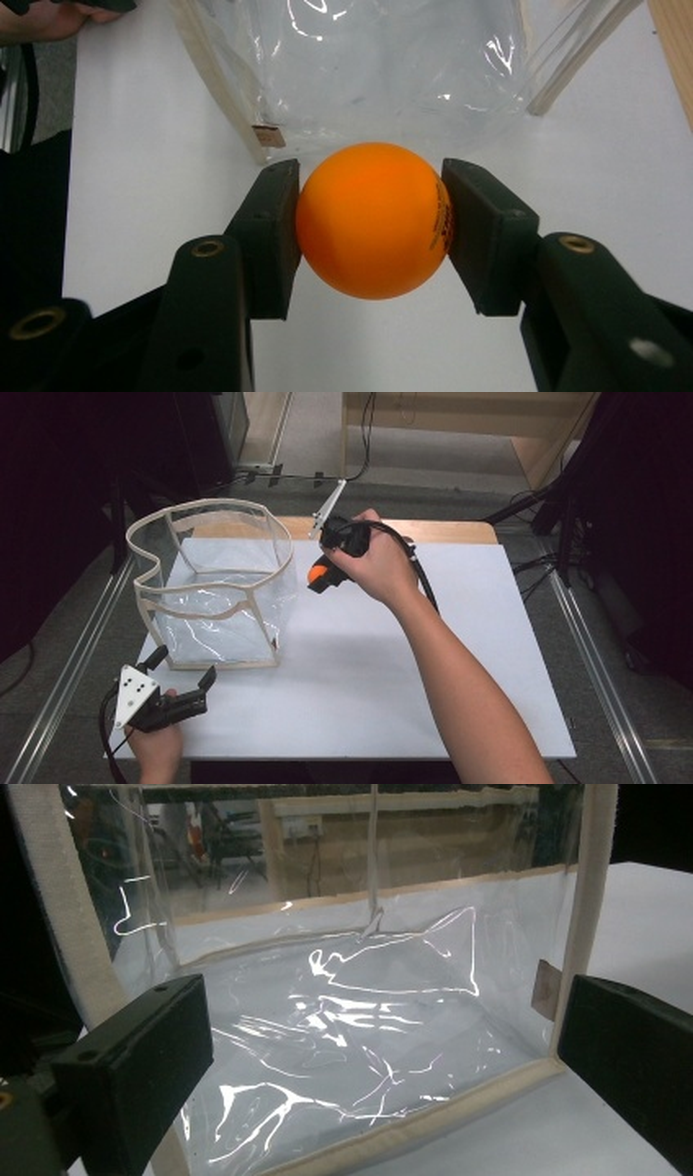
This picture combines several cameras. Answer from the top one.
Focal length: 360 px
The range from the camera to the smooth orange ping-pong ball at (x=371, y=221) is 87 mm.
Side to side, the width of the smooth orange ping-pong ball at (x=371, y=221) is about 42 mm.
